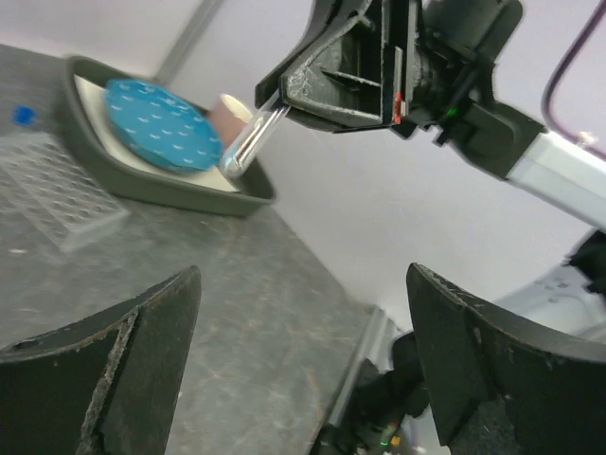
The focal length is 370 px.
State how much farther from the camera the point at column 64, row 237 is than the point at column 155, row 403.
roughly 28.6 centimeters
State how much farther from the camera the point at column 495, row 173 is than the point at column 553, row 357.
roughly 27.0 centimeters
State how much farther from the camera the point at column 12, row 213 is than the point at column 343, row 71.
roughly 14.1 centimeters
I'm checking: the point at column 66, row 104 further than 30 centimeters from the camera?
yes
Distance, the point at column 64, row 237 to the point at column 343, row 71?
roughly 34.1 centimeters
